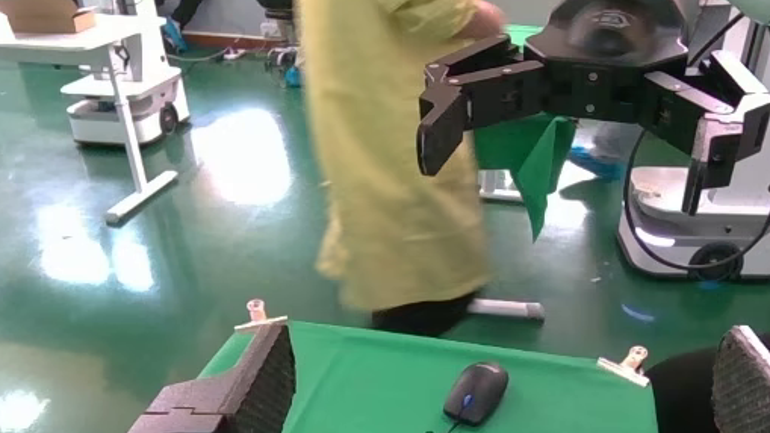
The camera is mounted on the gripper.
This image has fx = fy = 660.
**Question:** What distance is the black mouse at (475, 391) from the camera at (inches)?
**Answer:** 31.2 in.

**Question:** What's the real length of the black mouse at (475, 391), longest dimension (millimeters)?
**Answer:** 88 mm.

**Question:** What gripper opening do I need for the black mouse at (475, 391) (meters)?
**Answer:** 0.058 m.

